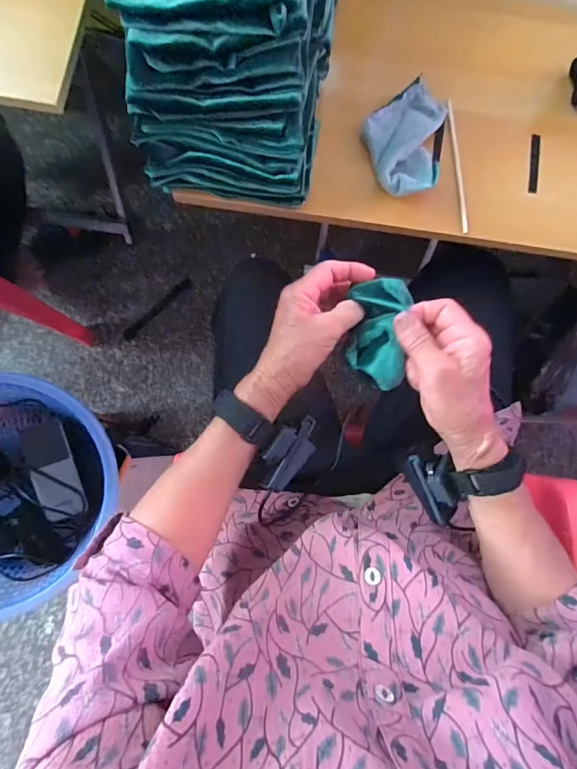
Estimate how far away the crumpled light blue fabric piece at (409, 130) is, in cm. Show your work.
Edge pixels: (415, 79), (414, 194)
Actual size: about 12.9 cm
Size in pixels = sqrt((415 - 414)^2 + (194 - 79)^2) = 115 px
Focal length: about 400 px
Distance = focal length * actual size / size in pixels = 400 * 12.9 / 115 = 44.9 cm
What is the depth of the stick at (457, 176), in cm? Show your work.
Edge pixels: (448, 100), (466, 235)
Actual size: about 15.5 cm
Size in pixels = sqrt((466 - 448)^2 + (235 - 100)^2) = 136 px
Distance = focal length * actual size / size in pixels = 400 * 15.5 / 136 = 45.6 cm
